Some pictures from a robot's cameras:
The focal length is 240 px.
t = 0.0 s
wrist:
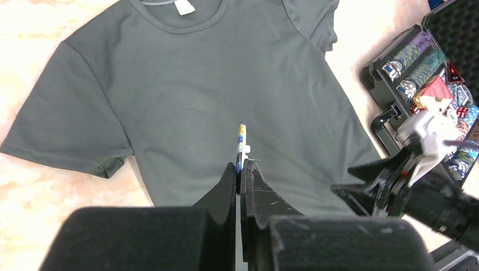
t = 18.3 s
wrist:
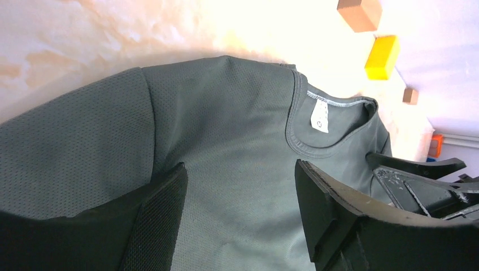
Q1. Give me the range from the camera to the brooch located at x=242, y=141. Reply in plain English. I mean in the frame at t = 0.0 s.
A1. In camera coordinates, the brooch located at x=242, y=141 has a depth of 0.137 m.

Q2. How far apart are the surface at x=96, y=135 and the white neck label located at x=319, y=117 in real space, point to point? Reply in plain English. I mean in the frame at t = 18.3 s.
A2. As the crow flies, the surface at x=96, y=135 to the white neck label located at x=319, y=117 is 0.200 m.

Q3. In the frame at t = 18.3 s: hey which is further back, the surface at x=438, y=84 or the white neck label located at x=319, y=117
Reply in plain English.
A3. Between the surface at x=438, y=84 and the white neck label located at x=319, y=117, the object deeper in the scene is the surface at x=438, y=84.

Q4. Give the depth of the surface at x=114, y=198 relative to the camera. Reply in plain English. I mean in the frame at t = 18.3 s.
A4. From the lens, the surface at x=114, y=198 is about 0.121 m away.

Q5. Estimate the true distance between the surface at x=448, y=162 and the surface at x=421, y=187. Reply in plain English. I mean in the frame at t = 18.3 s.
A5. In the real scene, the surface at x=448, y=162 and the surface at x=421, y=187 are separated by 0.100 m, point to point.

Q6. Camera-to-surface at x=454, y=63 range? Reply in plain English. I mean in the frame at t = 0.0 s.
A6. From where the picture was taken, the surface at x=454, y=63 is about 0.567 m away.

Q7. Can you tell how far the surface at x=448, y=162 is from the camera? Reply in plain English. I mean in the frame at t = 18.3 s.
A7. Looking through the camera, the surface at x=448, y=162 is about 0.342 m away.

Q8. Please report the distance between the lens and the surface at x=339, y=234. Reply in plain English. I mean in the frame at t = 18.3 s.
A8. The camera is separated from the surface at x=339, y=234 by 0.082 m.

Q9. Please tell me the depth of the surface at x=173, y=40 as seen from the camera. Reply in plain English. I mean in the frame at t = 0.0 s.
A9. Relative to the camera, the surface at x=173, y=40 sits at a depth of 0.391 m.

